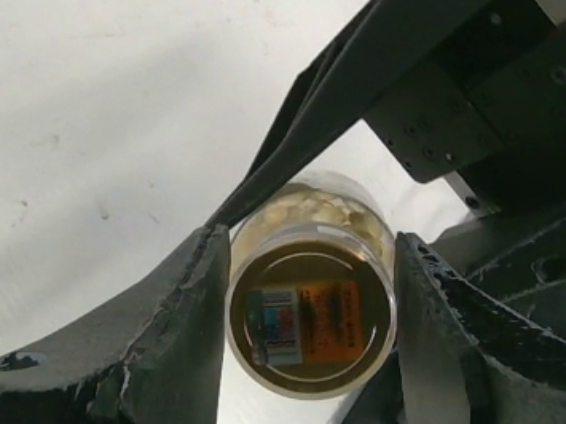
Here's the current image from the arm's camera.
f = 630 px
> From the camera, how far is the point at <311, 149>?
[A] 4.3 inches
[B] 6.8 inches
[B]
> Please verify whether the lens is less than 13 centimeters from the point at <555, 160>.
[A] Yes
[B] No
[B]
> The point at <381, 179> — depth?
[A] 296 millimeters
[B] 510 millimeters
[B]
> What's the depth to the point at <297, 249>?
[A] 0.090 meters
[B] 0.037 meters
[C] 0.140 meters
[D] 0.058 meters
[C]
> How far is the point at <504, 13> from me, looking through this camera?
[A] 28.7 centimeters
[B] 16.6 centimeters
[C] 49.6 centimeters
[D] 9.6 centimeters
[B]
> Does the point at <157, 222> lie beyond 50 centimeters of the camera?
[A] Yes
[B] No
[B]
